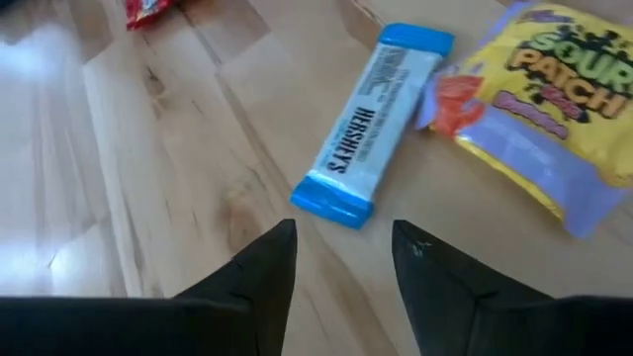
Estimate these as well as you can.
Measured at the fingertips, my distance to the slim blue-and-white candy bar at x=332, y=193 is 2.3cm.
